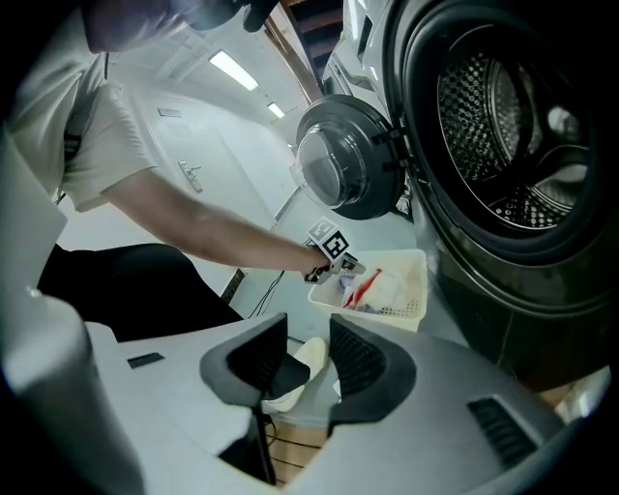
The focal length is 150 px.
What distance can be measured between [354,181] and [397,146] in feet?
0.523

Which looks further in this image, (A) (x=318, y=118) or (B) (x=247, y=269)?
(B) (x=247, y=269)

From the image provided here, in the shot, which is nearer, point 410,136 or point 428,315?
point 410,136

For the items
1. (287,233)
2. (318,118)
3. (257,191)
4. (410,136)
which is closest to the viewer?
(410,136)

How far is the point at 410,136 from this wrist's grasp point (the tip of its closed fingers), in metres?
0.431

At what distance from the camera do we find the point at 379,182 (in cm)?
39.5

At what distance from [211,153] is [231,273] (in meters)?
1.337

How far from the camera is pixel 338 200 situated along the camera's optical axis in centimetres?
47.7

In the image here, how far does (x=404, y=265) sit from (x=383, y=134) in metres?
0.414

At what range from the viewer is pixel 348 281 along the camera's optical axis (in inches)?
22.94

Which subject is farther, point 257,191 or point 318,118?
point 257,191

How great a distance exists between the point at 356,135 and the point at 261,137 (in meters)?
3.339

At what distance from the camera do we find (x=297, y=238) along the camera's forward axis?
1437mm

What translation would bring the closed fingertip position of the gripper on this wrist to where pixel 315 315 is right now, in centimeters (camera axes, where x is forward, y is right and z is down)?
(48.7, 3.4, 25.6)

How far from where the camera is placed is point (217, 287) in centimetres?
97.7

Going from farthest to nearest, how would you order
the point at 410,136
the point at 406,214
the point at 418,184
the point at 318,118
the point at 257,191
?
the point at 257,191 > the point at 406,214 > the point at 318,118 > the point at 418,184 > the point at 410,136

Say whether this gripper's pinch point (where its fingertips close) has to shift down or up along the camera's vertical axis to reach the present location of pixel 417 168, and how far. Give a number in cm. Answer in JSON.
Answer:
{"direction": "up", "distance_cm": 25.4}

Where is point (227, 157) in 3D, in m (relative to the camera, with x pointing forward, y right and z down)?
(1.542, -1.031, -1.101)

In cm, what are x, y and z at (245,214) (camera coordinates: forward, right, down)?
(157.2, -73.5, -34.4)

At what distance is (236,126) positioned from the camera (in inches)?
75.33

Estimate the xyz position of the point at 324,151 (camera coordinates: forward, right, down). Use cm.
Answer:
(38.5, 4.4, -27.2)

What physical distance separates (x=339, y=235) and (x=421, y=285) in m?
0.271

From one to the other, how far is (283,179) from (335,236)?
322.8 cm

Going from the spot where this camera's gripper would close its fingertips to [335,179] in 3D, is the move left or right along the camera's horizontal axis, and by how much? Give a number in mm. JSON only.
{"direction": "right", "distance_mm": 84}

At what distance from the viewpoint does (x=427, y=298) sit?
402 mm

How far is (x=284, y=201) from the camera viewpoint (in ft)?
9.100

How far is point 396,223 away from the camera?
870 millimetres
